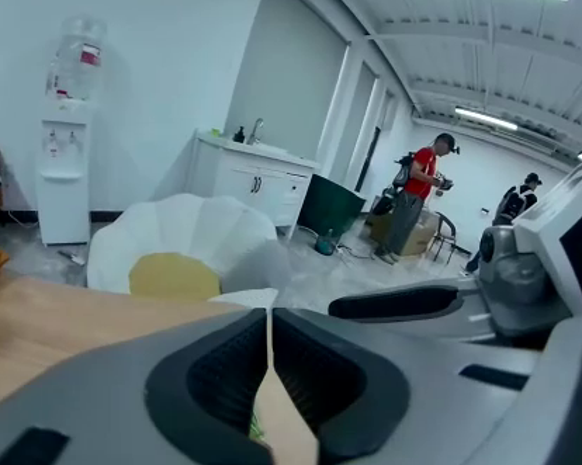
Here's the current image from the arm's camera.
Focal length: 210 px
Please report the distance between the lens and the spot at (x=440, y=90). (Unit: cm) around 286.0cm
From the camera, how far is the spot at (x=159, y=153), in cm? around 130.3cm
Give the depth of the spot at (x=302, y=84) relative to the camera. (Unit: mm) around 1988mm
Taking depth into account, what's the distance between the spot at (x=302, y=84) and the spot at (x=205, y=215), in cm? around 186.9cm
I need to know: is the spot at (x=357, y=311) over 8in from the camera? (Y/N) N
